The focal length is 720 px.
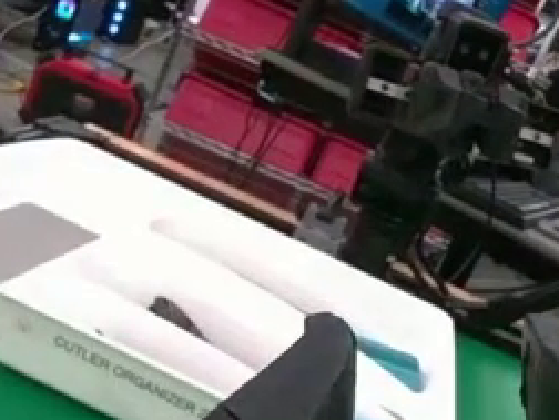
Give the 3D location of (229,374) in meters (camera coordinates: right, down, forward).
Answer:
(-0.029, 0.100, 0.442)

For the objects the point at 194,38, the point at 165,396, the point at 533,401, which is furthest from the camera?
the point at 194,38

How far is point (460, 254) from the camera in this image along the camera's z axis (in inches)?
47.78

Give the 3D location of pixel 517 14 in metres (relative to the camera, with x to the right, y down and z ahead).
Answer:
(0.926, -0.757, 2.704)

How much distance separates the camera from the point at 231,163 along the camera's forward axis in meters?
2.812

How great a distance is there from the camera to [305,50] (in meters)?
1.398

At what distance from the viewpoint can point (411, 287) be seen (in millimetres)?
780

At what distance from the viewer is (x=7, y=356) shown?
1.330ft

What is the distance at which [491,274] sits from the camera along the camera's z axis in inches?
47.17

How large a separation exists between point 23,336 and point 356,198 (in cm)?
43.5

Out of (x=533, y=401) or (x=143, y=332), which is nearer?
(x=533, y=401)

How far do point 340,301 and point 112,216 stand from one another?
0.703ft

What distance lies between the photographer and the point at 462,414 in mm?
560

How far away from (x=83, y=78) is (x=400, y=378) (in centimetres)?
323.3

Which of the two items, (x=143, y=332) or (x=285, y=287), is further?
(x=285, y=287)

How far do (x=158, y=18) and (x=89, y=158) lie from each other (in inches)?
181.56

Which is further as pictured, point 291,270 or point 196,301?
point 291,270

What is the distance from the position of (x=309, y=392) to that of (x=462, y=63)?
57.1cm

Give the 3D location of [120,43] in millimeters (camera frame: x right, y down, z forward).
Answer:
(-1052, -1124, 5061)

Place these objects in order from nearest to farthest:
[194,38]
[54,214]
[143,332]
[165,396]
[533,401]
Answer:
[533,401] → [165,396] → [143,332] → [54,214] → [194,38]

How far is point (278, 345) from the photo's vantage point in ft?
1.714

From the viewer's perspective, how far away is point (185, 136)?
2.862 meters

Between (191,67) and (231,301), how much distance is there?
2422mm
